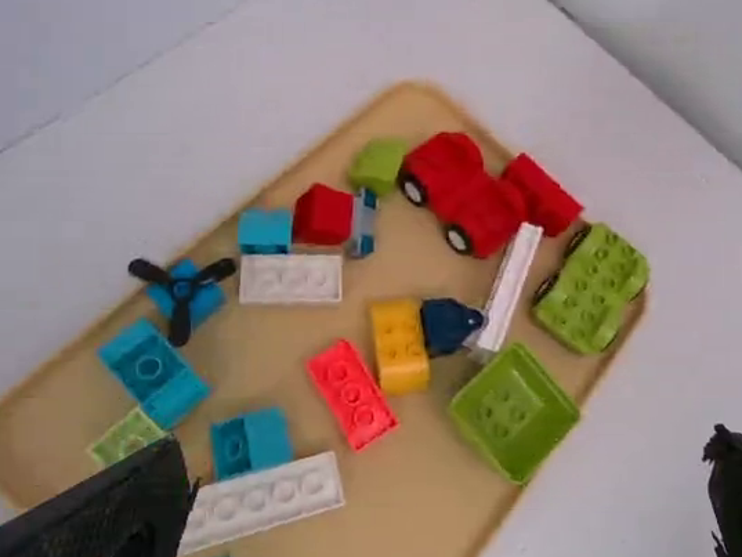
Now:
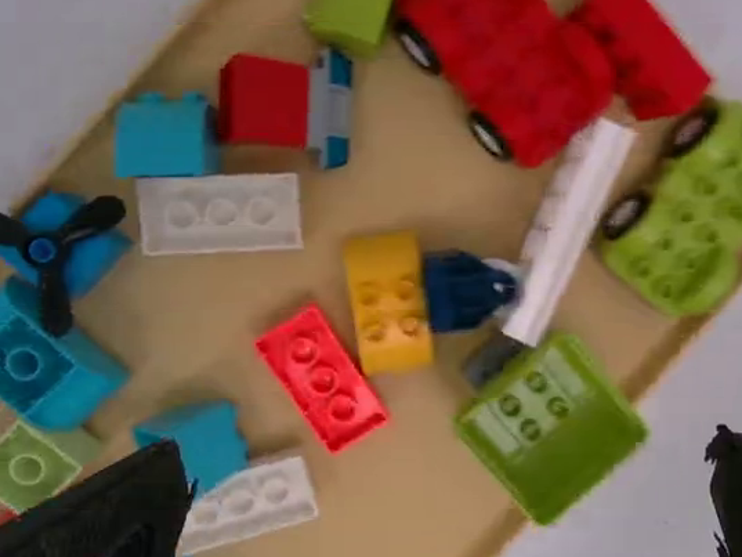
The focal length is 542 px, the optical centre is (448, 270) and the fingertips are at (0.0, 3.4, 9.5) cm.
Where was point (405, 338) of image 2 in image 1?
[412, 356]
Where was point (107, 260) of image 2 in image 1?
[213, 306]
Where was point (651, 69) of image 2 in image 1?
[547, 203]
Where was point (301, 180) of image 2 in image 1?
[344, 261]
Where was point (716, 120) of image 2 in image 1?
[590, 231]
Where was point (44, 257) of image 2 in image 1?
[182, 293]
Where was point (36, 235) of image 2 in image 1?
[180, 279]
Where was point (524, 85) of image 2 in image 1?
[477, 209]
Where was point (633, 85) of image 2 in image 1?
[538, 213]
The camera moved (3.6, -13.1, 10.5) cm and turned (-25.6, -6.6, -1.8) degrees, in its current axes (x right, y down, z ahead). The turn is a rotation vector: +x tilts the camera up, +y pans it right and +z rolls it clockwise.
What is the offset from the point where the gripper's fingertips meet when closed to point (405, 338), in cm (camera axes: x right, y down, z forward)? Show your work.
Same point in image 1: (412, 356)
Lens distortion: small
With the camera's turn undone = (412, 356) rotated by (25.6, 6.6, 1.8) degrees = (477, 108)
Disparity in y = 108 - 338 = -230 px
Pixels from centre = 108 - 270 = -162 px
Depth = (focal length * move down - pixels from centre * move ahead) / disparity = (542 * (-13.1) - (-162) * 10.5) / (-230) = (-7100.2 - (-1701)) / (-230) = -5399.2 / (-230) = 23.5 cm
Right of the camera = (x - centre x) * depth / focal length = (405 - 448) * 23.5 / 542 = -1.9 cm
Down from the camera = (y - centre y) * depth / focal length = (338 - 270) * 23.5 / 542 = 2.9 cm
Offset = (right, down, depth) - fingertips = (-1.9, 2.9, 23.5) - (0.0, 3.4, 9.5) = (-1.9, -0.5, 14.0) cm
Would closing now pinch that exact spot? no
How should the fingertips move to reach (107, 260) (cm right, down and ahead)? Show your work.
Same point in image 1: (213, 306)
Lens distortion: small
With the camera's turn undone = (213, 306) rotated by (25.6, 6.6, 1.8) degrees = (273, 50)
Disparity in y = 50 - 260 = -210 px
Pixels from centre = 50 - 270 = -220 px
Depth = (focal length * move down - pixels from centre * move ahead) / disparity = (542 * (-13.1) - (-220) * 10.5) / (-210) = (-7100.2 - (-2310)) / (-210) = -4790.2 / (-210) = 22.8 cm
Right of the camera: about -14.6 cm
Down from the camera: about -0.4 cm
Offset = (right, down, depth) - fingertips = (-14.6, -0.4, 22.8) - (0.0, 3.4, 9.5) = (-14.6, -3.8, 13.3) cm
Would closing now pinch that exact spot? no
